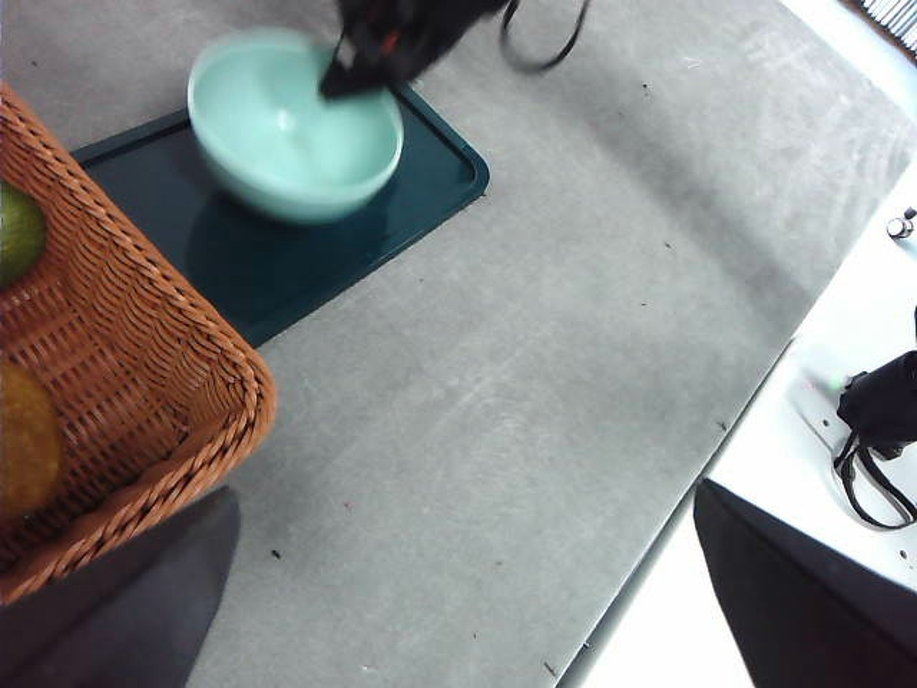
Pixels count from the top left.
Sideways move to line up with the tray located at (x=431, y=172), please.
left by 0.029 m
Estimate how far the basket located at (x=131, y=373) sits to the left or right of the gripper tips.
left by 0.178 m
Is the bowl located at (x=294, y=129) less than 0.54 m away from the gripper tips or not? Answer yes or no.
yes
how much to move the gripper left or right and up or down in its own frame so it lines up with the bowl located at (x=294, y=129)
left by 0.116 m and up by 0.053 m
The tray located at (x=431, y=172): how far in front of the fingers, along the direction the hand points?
about 0.399 m
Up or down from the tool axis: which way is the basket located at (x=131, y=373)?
down
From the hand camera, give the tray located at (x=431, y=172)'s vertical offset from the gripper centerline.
up by 0.021 m
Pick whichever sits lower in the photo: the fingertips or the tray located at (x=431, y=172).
the fingertips
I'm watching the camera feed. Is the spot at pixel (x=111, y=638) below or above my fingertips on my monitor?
below
